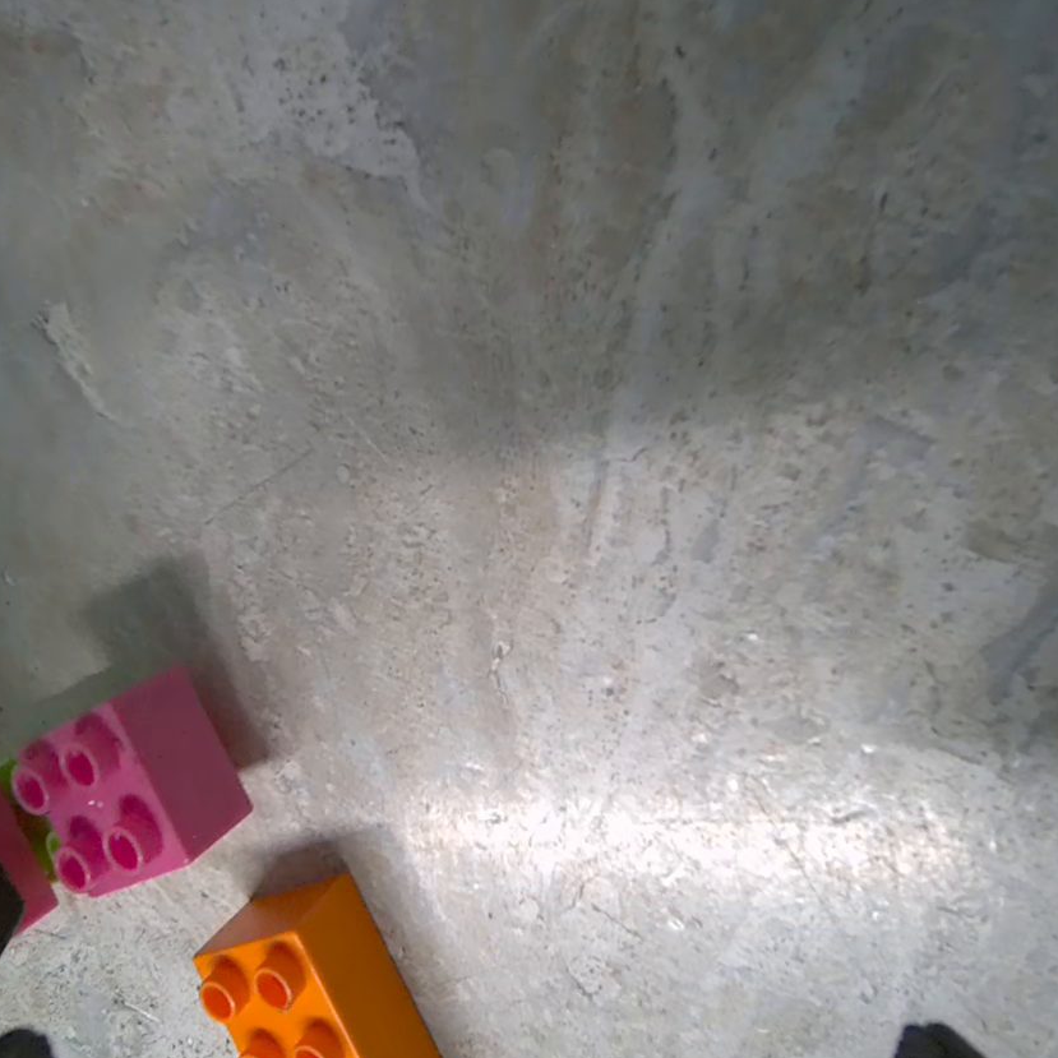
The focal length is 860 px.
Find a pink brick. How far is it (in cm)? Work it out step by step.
Pixel: (135, 790)
Opposite edges: (55, 831), (221, 744)
Size in the image = sqrt((221 - 55)**2 + (831 - 744)**2) = 187 px
Real size ~ 3.6 cm
Distance = focal length * real size / size in the image = 860 * 3.6 / 187 = 16.6 cm
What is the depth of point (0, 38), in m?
0.166
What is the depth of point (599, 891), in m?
0.156
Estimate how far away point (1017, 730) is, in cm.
12.1
